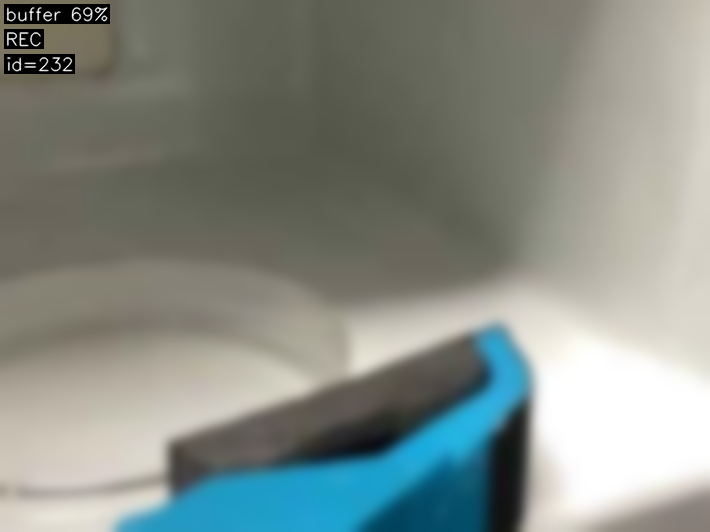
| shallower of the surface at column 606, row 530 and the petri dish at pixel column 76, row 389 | The surface at column 606, row 530. |
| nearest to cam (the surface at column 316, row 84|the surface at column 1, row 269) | The surface at column 1, row 269. |
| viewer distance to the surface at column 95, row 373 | 22.1 centimeters. |
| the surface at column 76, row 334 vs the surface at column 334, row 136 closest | The surface at column 76, row 334. |
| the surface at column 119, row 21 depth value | 38.3 centimeters. |
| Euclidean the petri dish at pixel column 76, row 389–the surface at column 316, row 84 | 23.6 centimeters. |
